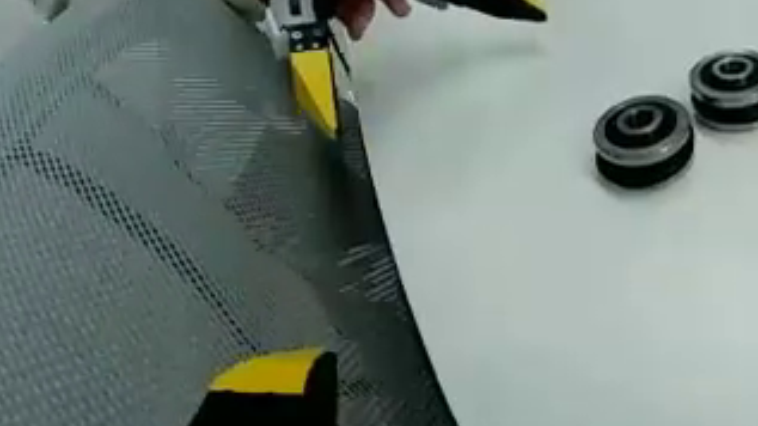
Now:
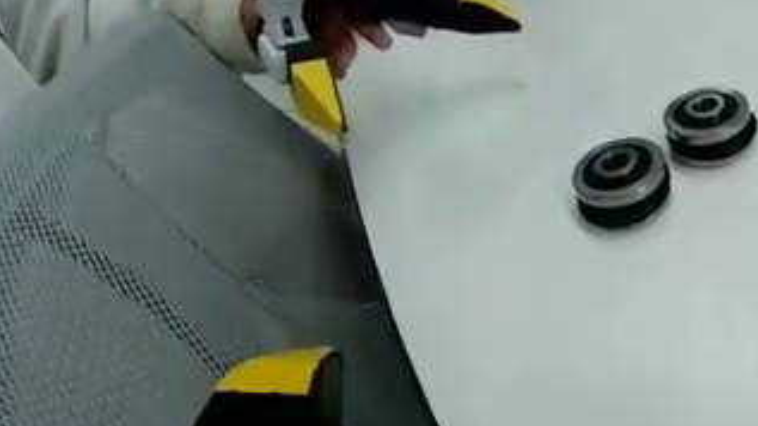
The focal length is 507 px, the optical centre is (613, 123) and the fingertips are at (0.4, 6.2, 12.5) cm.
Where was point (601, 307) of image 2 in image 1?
[613, 272]
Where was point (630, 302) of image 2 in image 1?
[643, 269]
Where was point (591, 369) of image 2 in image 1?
[603, 339]
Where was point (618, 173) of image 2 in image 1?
[641, 131]
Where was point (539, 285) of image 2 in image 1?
[551, 247]
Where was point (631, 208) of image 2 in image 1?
[652, 168]
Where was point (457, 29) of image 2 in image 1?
[479, 10]
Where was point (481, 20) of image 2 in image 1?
[505, 4]
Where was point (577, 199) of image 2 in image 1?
[597, 156]
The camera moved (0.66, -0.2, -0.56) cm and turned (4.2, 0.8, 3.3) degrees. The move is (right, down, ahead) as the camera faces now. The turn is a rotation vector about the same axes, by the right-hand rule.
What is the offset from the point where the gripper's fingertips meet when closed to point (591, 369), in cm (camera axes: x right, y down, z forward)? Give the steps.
Match in image 1: (603, 339)
Lens distortion: too large to triangulate
Depth ≈ 16.1 cm
Right of the camera ≈ -0.7 cm
Down from the camera ≈ 8.5 cm
Offset = (right, down, depth) − fingertips = (-0.7, 8.5, 16.1) − (0.4, 6.2, 12.5) = (-1.1, 2.3, 3.6) cm
Between the fingers? no
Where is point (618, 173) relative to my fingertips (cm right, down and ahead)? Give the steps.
Match in image 1: (641, 131)
Lens distortion: small
With the camera's turn undone = (641, 131) rotated by (-4.2, -0.8, -3.3) degrees = (635, 167)
Shift in x = 635 − 618 = 17 px
Pixels from centre = 635 − 613 = 22 px
Depth = (focal length × move right − pixels from centre × move ahead) ÷ shift = (507 × 0.66 − 22 × (-0.56)) ÷ 17 = (334.62 − (-12.32)) ÷ 17 = 346.94 ÷ 17 = 20.4 cm
Right of the camera = (x − centre x) × depth ÷ focal length = (618 − 613) × 20.4 ÷ 507 = 0.2 cm
Down from the camera = (y − centre y) × depth ÷ focal length = (173 − 123) × 20.4 ÷ 507 = 2.0 cm
Offset = (right, down, depth) − fingertips = (0.2, 2.0, 20.4) − (0.4, 6.2, 12.5) = (-0.2, -4.2, 7.9) cm
Between the fingers? no
